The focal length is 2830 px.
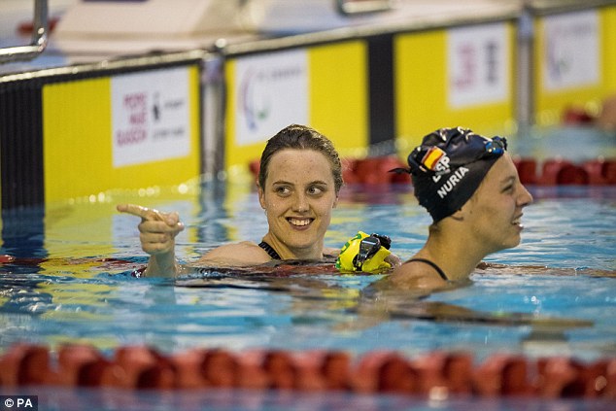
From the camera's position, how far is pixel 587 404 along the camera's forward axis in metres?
8.12

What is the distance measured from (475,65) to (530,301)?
15.4 m

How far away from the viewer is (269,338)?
9.74 meters

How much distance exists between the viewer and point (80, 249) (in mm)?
14195

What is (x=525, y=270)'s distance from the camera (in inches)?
471

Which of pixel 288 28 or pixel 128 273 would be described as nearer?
pixel 128 273

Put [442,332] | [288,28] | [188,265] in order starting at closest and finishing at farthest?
[442,332] → [188,265] → [288,28]

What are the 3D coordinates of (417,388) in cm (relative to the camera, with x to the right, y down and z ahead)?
(33, 55, 845)

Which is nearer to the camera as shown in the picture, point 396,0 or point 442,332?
point 442,332

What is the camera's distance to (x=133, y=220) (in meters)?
16.5

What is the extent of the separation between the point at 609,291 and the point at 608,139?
13.1 m

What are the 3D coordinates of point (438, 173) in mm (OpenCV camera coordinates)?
(468, -115, 10125)

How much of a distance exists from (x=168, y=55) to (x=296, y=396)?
1135 cm

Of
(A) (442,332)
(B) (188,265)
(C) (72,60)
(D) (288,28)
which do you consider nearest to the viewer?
(A) (442,332)

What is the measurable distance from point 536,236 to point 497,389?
6.52 m

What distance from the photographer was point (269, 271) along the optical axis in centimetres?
1146

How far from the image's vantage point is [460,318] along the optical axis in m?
10.0

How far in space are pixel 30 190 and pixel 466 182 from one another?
731 cm

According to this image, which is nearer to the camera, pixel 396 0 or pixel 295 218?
pixel 295 218

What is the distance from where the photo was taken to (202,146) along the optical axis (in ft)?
66.4

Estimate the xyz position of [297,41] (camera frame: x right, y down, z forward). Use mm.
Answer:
(-79, -1267, 21797)

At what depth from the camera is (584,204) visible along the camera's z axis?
1725 centimetres

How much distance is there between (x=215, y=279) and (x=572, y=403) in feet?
11.5
